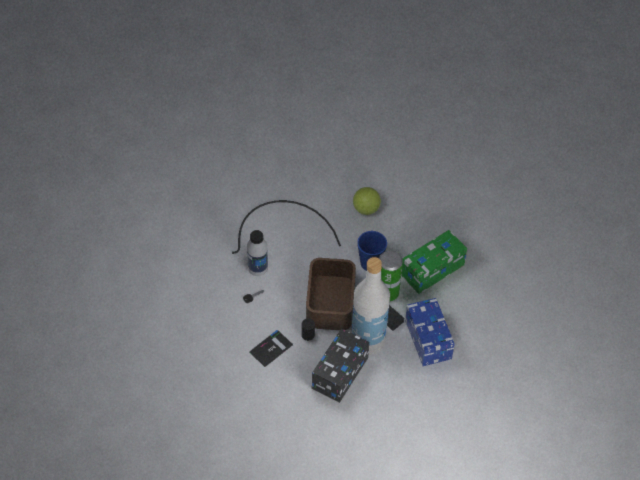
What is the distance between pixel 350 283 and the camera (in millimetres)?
3116

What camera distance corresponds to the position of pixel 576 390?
2.963m

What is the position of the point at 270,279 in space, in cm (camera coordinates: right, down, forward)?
(-11.4, 9.1, 312.4)

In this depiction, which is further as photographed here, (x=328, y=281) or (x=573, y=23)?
(x=573, y=23)

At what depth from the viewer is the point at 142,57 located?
3.524 meters

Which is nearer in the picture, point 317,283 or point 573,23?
point 317,283

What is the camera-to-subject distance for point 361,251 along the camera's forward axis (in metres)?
3.075

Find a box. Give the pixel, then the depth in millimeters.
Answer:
(340,365), 2911 millimeters

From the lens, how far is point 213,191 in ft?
10.730

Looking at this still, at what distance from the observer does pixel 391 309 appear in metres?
3.055

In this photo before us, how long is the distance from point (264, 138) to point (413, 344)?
68.7cm

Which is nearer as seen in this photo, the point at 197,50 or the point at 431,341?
the point at 431,341

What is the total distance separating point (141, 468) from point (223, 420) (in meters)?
0.202

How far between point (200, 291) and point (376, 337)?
43.3cm

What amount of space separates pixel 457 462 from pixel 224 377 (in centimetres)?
53.8

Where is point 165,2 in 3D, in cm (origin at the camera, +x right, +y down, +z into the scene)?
(-41.4, -63.7, 364.2)

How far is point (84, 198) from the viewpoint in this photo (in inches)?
128.08

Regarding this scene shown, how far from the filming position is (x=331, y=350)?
9.622 feet
